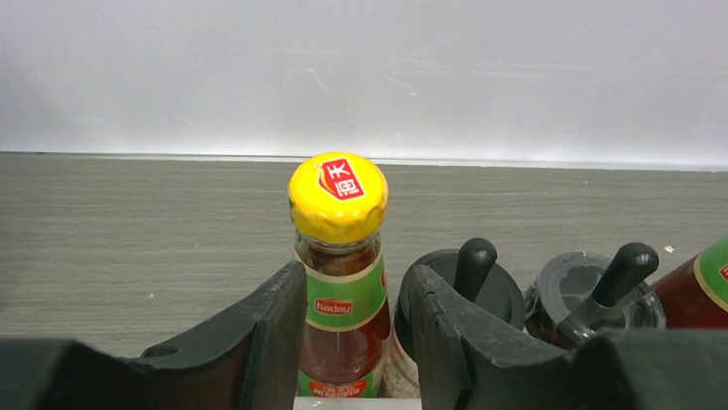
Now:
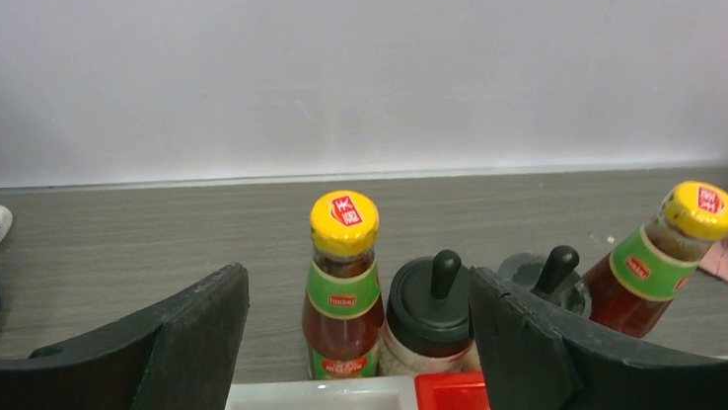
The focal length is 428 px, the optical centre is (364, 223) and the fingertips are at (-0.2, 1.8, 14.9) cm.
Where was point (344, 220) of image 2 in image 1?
[337, 191]
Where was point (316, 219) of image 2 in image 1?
[297, 189]
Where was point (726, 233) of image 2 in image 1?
out of view
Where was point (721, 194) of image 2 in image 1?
out of view
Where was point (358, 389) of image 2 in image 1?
out of view
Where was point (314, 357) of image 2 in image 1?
[299, 377]
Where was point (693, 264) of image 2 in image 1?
out of view
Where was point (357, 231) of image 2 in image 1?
[355, 207]
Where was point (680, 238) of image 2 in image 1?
out of view
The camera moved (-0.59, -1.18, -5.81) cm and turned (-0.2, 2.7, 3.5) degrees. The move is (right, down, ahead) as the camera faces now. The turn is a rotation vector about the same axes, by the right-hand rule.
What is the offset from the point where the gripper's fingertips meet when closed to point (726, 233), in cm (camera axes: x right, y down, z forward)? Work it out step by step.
In image 1: out of view, so can't triangulate
Depth by eye ≈ 21.2 cm
Right of the camera ≈ 18.2 cm
Down from the camera ≈ 0.5 cm
Offset = (right, down, depth) - fingertips = (18.2, 0.5, 21.2) - (-0.2, 1.8, 14.9) = (18.4, -1.3, 6.3) cm
Between the fingers? no
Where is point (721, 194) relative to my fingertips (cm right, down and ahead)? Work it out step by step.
In image 1: out of view, so can't triangulate
Depth by eye ≈ 22.0 cm
Right of the camera ≈ 18.6 cm
Down from the camera ≈ -1.6 cm
Offset = (right, down, depth) - fingertips = (18.6, -1.6, 22.0) - (-0.2, 1.8, 14.9) = (18.8, -3.4, 7.1) cm
Between the fingers? no
